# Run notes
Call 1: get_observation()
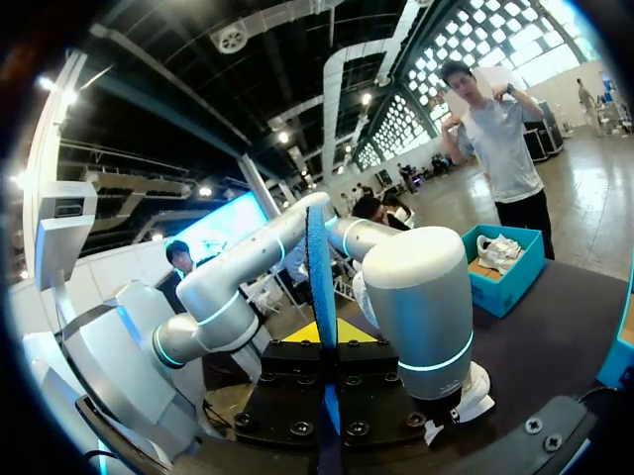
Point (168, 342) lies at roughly 0.34 metres from the camera.
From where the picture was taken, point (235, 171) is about 6.01 metres away.
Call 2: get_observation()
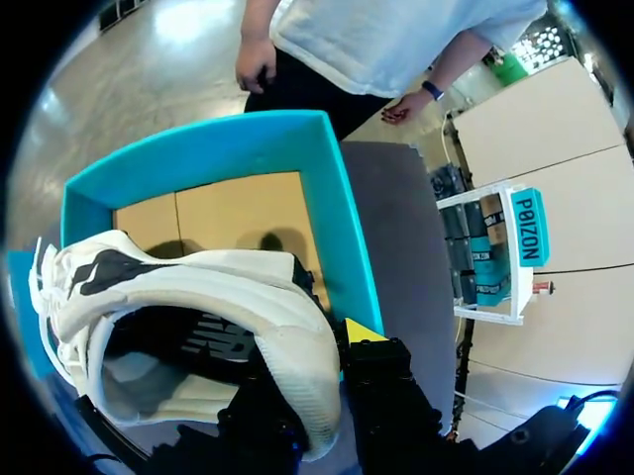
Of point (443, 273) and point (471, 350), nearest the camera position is point (443, 273).
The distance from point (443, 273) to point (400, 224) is 0.17 metres.
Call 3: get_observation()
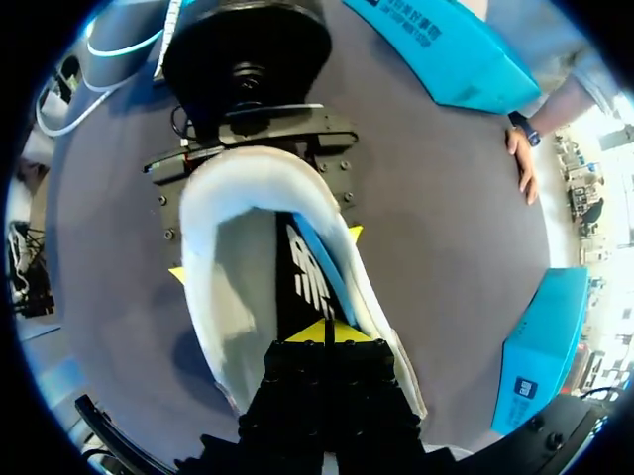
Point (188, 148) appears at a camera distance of 0.09 metres.
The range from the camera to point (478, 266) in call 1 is 0.73 metres.
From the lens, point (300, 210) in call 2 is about 0.33 metres away.
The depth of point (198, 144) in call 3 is 0.09 metres.
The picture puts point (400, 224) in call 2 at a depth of 0.40 metres.
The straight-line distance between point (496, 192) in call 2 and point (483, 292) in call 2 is 0.62 metres.
